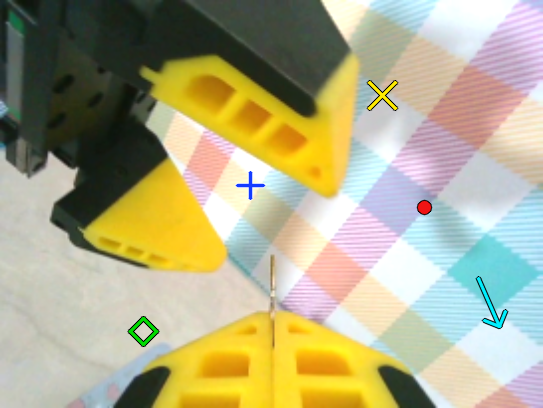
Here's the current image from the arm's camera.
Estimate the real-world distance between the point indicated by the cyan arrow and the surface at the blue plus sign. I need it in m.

0.487 meters

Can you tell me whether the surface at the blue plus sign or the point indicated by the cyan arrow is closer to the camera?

the point indicated by the cyan arrow

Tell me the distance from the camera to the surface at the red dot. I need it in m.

0.536 meters

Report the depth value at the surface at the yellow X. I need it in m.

0.538 meters

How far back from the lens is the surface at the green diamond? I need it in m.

0.470 meters

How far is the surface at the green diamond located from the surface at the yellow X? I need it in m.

0.512 meters

